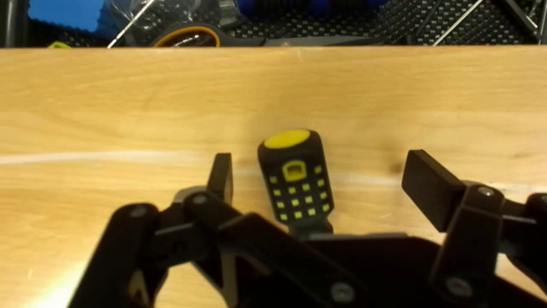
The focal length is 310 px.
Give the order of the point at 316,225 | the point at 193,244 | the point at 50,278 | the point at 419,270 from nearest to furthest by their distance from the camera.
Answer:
the point at 419,270 → the point at 193,244 → the point at 316,225 → the point at 50,278

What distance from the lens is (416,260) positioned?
0.275 feet

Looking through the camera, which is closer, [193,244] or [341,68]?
[193,244]

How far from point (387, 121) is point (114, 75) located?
0.146 m

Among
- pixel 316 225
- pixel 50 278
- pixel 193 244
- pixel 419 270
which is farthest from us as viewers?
pixel 50 278

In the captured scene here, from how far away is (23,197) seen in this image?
173 mm

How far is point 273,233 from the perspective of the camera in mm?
87

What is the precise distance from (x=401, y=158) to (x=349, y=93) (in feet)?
0.143

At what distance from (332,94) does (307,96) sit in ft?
0.043

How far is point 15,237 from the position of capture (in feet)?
0.573

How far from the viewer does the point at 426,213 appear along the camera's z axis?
0.141m

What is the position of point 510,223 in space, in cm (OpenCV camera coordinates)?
(8.6, 2.5, 11.4)

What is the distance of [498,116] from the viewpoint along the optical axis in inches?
6.38

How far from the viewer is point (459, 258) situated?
0.074 meters

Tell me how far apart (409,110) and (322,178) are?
6.0 cm

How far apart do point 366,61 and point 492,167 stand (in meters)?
0.085

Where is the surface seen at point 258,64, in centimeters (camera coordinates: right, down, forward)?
(-0.9, -4.7, 16.4)

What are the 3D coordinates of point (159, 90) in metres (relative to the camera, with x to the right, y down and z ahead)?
(-0.061, -0.034, 0.166)

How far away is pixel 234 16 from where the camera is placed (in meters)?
0.262

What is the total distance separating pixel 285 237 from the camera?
0.085 metres

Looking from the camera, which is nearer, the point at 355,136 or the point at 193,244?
the point at 193,244

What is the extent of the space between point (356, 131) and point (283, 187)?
5.0 cm

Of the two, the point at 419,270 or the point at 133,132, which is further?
the point at 133,132
